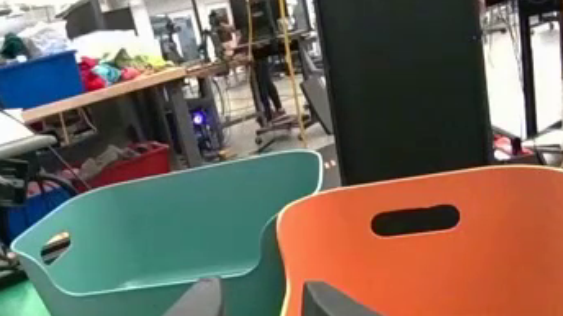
I'm wondering how far pixel (527,233) is from pixel (450,190). I need it in centimeters. Leave out the unit. 5.5
Distance of pixel (527,233) from the lens, in centimeters? Leave out the unit. 35.4
Estimate how far from the lens pixel (450,190) is. I need it in centimeters. Leave out the unit. 38.2
